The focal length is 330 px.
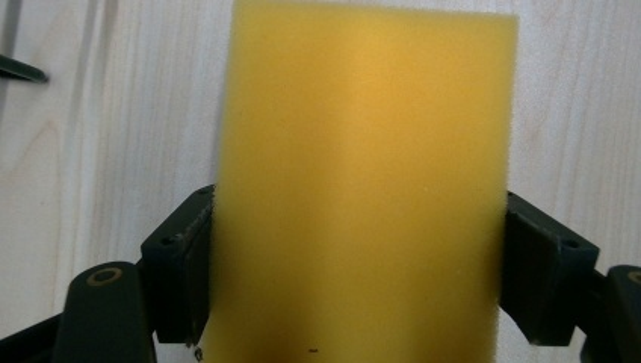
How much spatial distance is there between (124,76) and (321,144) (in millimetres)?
89

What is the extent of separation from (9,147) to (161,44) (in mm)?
65

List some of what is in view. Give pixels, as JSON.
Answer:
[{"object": "sponge", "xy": [363, 188]}]

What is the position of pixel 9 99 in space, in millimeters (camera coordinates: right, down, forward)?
(-111, -30, 117)

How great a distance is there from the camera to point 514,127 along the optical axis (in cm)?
11.2

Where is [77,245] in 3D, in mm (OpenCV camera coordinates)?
(-86, 23, 115)

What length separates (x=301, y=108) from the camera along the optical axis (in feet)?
0.231

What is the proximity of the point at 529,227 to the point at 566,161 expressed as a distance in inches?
2.29

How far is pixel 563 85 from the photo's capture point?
113 mm

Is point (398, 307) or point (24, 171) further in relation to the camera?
point (24, 171)

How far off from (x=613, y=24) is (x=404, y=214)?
0.111 meters

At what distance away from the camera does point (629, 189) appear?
0.364 feet

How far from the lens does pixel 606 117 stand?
112mm

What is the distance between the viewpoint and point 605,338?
0.061 meters

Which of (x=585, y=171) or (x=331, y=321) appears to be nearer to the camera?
(x=331, y=321)

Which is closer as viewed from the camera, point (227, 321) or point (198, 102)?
point (227, 321)

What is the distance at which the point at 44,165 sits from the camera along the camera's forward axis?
11.6 cm

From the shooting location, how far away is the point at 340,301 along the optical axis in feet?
0.234
